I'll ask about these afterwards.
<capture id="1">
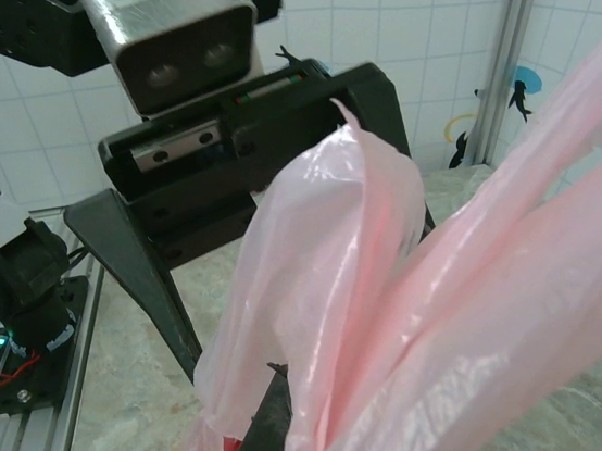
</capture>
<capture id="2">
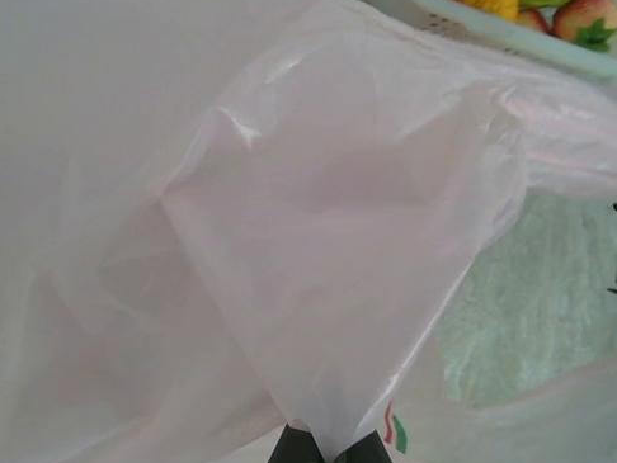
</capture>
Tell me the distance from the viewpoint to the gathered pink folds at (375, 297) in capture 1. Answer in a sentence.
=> The z-distance from the camera to the gathered pink folds at (375, 297) in capture 1 is 91 millimeters.
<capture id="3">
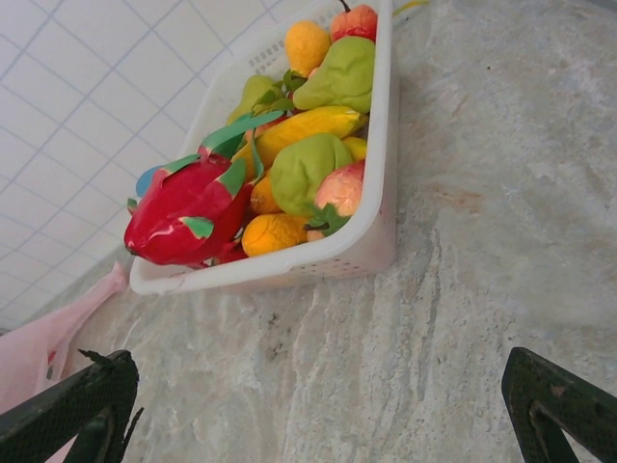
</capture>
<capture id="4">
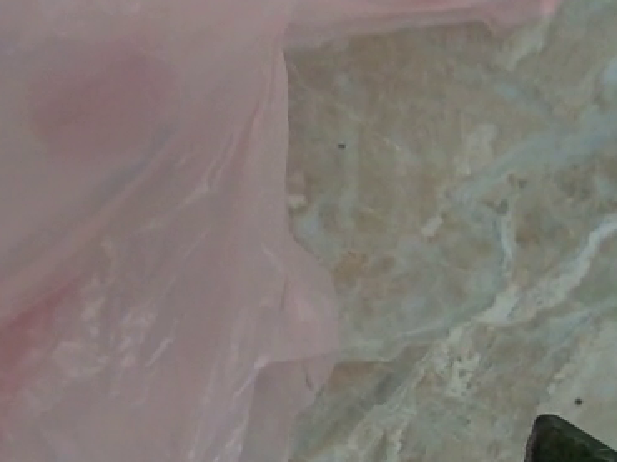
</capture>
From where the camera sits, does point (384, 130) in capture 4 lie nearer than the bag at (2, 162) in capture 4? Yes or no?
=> No
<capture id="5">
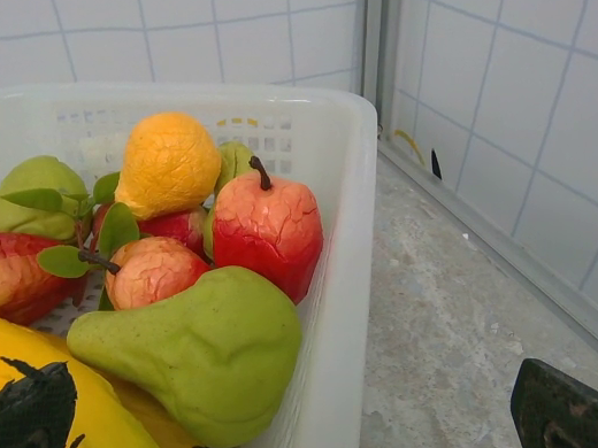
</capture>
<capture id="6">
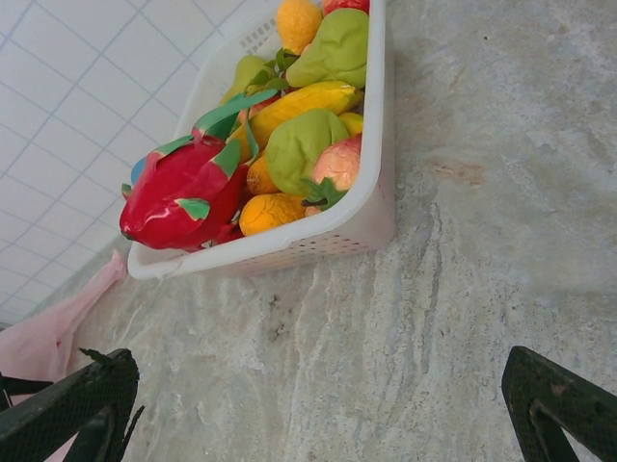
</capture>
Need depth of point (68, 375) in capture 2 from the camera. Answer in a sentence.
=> Measured from the camera, point (68, 375) in capture 2 is 274 millimeters away.
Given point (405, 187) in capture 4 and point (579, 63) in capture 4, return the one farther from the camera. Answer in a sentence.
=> Between point (579, 63) in capture 4 and point (405, 187) in capture 4, the one that lies farther from the camera is point (579, 63) in capture 4.
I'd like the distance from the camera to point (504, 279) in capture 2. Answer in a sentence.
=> Point (504, 279) in capture 2 has a depth from the camera of 448 millimeters.
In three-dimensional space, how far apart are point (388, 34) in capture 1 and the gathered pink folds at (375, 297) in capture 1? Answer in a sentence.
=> Point (388, 34) in capture 1 and the gathered pink folds at (375, 297) in capture 1 are 731 millimeters apart.
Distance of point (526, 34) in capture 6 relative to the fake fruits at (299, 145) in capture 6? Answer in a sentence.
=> Between the fake fruits at (299, 145) in capture 6 and point (526, 34) in capture 6, the distance is 232 millimeters.
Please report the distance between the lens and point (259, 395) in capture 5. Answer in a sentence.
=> Seen from the camera, point (259, 395) in capture 5 lies at a depth of 156 millimeters.
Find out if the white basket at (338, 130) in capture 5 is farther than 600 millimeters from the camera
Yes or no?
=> No
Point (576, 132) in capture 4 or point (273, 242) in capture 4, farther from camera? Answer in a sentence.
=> Seen from the camera, of point (576, 132) in capture 4 and point (273, 242) in capture 4 the further one is point (576, 132) in capture 4.
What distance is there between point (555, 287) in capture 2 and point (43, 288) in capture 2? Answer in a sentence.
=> The estimated distance from point (43, 288) in capture 2 to point (555, 287) in capture 2 is 431 millimeters.
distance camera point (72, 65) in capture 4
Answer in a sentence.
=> The picture puts point (72, 65) in capture 4 at a depth of 237 millimeters.
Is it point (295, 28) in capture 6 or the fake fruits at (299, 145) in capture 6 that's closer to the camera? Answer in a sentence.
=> Of point (295, 28) in capture 6 and the fake fruits at (299, 145) in capture 6, the camera is closer to the fake fruits at (299, 145) in capture 6.
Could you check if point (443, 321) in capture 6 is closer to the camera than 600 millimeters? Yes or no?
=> Yes
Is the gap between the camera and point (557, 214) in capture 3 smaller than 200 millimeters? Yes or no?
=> No
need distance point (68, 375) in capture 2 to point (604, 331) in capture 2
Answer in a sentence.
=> The real-world distance between point (68, 375) in capture 2 and point (604, 331) in capture 2 is approximately 483 millimeters.
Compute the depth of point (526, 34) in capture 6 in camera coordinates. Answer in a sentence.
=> Point (526, 34) in capture 6 has a depth from the camera of 330 millimeters.
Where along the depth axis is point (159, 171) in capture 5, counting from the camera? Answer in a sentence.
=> Seen from the camera, point (159, 171) in capture 5 lies at a depth of 227 millimeters.
